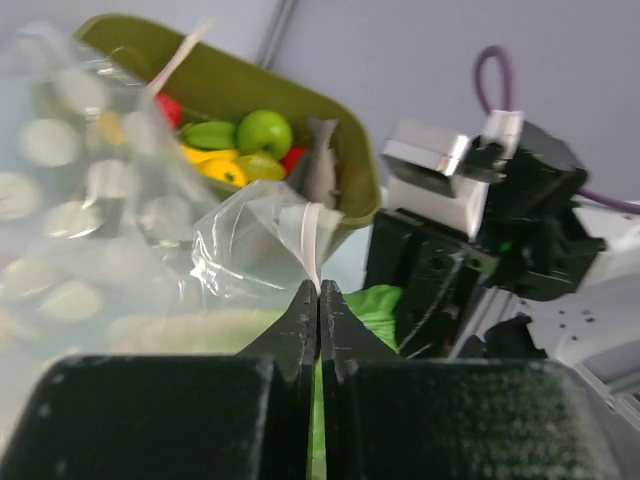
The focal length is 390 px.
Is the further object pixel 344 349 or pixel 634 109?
pixel 634 109

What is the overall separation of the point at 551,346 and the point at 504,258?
0.202 metres

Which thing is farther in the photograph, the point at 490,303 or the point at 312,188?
the point at 490,303

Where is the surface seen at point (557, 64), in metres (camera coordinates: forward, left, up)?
(0.606, -0.383, 0.277)

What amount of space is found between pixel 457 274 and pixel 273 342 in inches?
6.18

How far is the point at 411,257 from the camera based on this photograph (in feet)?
0.751

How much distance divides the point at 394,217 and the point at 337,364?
17.0cm

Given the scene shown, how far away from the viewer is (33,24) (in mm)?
533

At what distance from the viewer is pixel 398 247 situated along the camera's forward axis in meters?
0.226

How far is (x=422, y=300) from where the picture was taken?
22.1cm

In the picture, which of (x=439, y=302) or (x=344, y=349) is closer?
(x=344, y=349)

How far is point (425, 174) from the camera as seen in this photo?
212 mm

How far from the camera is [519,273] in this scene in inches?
12.21

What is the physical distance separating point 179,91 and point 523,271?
0.516 meters

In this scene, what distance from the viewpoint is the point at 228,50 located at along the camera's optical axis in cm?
83.7

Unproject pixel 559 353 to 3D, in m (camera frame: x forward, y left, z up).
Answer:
(0.431, -0.275, -0.128)

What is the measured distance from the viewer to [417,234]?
22.4 cm

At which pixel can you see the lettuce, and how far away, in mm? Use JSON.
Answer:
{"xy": [385, 306], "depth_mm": 220}

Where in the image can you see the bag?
[110,200]
